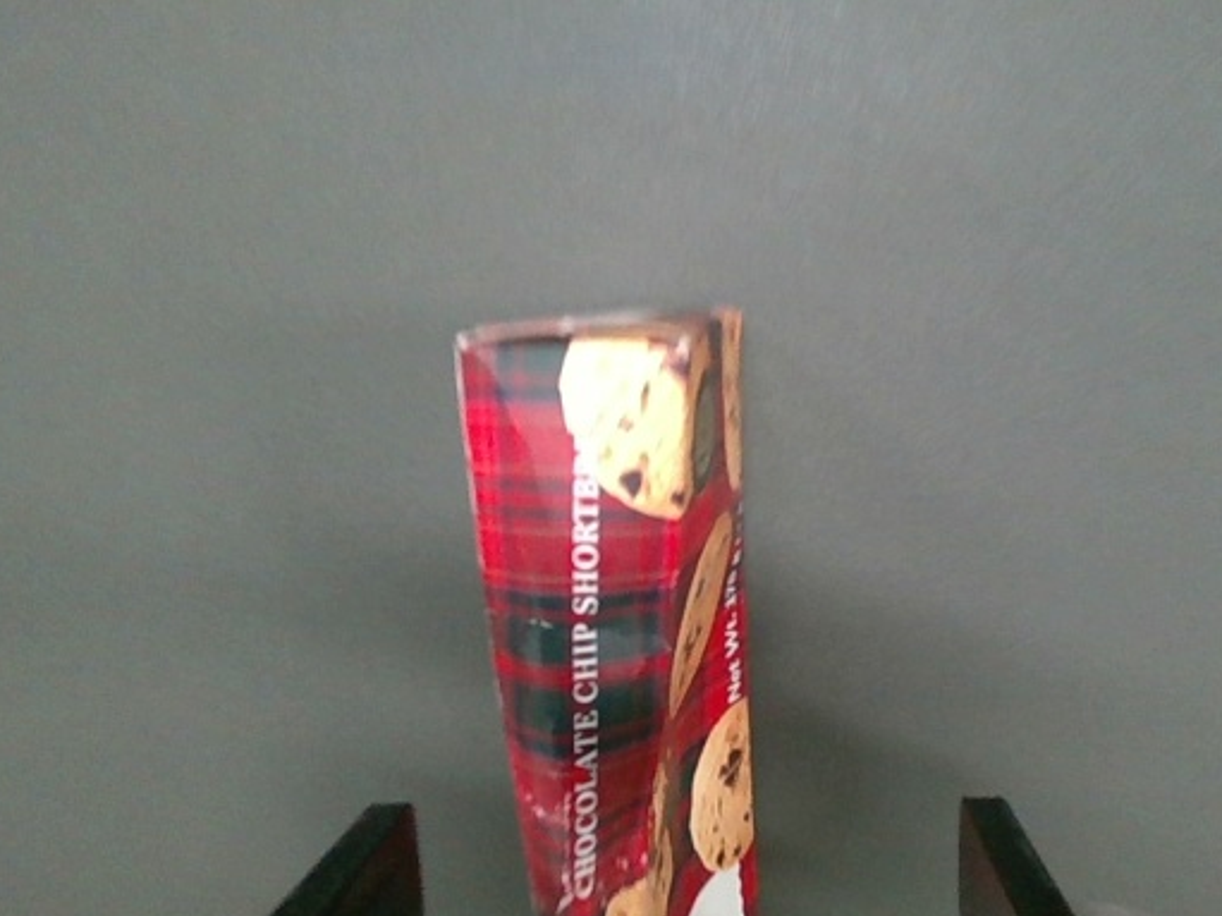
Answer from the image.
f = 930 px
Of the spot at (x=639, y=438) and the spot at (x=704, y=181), the spot at (x=704, y=181) is lower.
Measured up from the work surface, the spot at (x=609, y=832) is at 8.3 centimetres.
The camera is 24.0 centimetres above the work surface.
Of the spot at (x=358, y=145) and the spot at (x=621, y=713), the spot at (x=358, y=145) is lower.
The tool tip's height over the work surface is 9.2 centimetres.
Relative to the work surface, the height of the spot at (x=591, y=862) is 8.4 centimetres.
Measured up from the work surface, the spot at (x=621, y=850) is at 8.1 centimetres.
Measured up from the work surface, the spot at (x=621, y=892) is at 8.1 centimetres.
